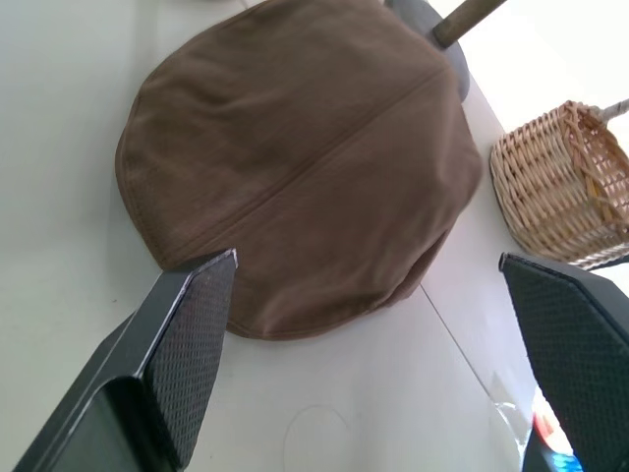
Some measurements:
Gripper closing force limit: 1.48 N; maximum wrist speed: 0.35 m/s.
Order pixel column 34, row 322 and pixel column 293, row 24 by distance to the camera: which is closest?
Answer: pixel column 34, row 322
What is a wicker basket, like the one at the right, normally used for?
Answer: It is used for holding or carrying things.
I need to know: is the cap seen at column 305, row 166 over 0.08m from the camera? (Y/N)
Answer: Y
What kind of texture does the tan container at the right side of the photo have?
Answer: Woven wicker
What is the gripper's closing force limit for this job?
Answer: 1.48 N
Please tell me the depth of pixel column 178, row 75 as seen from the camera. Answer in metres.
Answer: 0.200
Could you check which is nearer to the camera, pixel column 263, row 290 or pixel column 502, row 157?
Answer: pixel column 263, row 290
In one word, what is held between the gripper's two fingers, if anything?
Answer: Nothing
